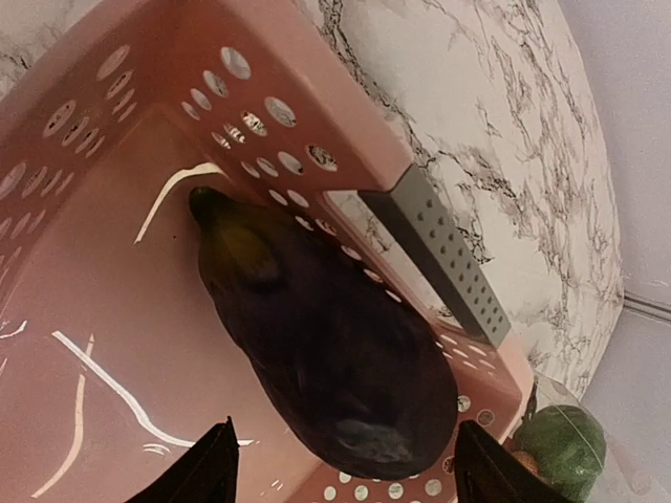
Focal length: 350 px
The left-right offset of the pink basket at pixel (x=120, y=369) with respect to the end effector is 4 inches left.
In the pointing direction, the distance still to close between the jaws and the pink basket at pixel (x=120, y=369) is 1 inch.
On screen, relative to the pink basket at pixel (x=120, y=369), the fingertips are lower.
